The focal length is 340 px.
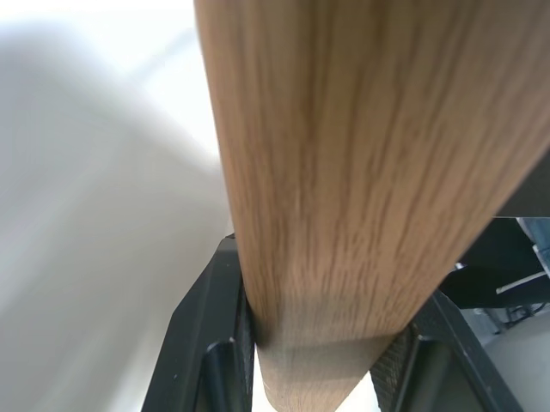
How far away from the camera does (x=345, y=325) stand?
61mm

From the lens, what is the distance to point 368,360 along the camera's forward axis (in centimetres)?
7.3

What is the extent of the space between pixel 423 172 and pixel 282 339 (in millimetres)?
40

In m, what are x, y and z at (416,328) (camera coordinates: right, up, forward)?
(0.026, -0.022, 0.062)

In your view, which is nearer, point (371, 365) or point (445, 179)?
point (445, 179)

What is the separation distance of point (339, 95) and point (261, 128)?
1.3 centimetres

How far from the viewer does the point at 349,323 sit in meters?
0.061

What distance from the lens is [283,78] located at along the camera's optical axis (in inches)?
1.81

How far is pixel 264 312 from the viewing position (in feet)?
0.206

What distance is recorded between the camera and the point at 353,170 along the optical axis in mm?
53

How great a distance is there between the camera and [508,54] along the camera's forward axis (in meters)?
0.043

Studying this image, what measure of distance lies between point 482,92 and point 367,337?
0.046m

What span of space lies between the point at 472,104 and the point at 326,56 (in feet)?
0.071

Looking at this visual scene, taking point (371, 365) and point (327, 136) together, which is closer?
point (327, 136)

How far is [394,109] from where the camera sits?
4.7 cm

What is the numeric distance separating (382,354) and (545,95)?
5.7 centimetres

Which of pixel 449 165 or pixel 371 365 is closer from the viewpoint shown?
pixel 449 165

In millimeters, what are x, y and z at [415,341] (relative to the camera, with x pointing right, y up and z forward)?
(26, -24, 61)

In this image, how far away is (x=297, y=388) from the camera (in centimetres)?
8.7

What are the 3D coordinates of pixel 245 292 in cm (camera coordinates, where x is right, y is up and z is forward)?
(-0.6, -1.7, 6.8)
